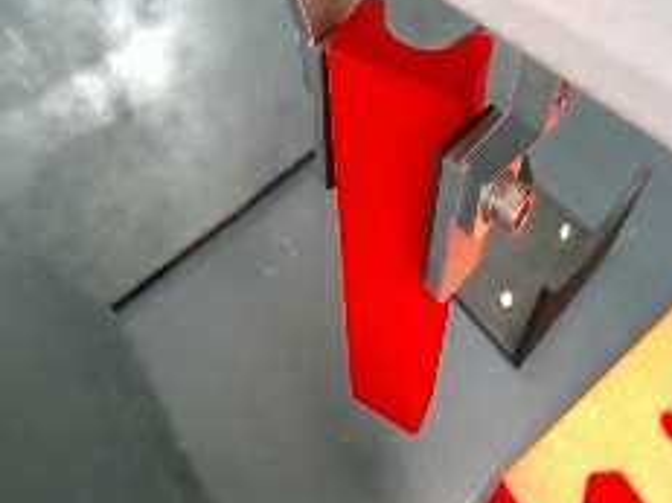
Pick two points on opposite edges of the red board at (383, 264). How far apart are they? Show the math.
Physical size ≈ 14.1 cm
Edges: (366, 403), (410, 48)
Size in pixels = √((410 − 366)² + (403 − 48)²) = 358 px
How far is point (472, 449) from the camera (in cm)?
30.5
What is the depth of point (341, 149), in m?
0.145
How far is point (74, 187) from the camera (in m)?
0.326
